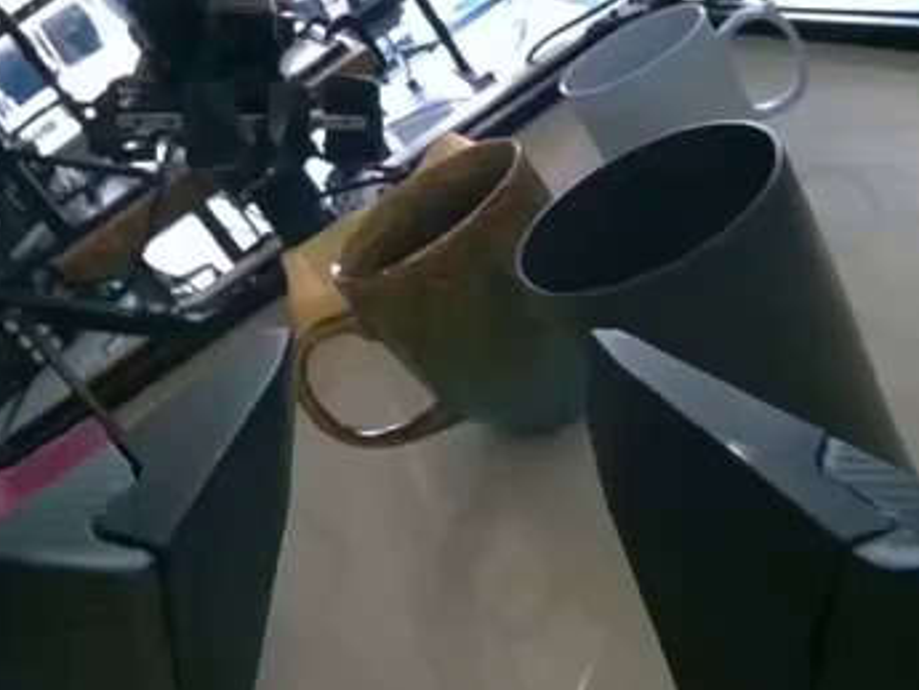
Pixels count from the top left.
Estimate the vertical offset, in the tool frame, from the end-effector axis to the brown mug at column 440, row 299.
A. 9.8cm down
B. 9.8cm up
A. 9.8cm down
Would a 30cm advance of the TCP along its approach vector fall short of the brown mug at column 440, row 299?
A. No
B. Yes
A. No
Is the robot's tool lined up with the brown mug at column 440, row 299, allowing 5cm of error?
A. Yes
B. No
B. No
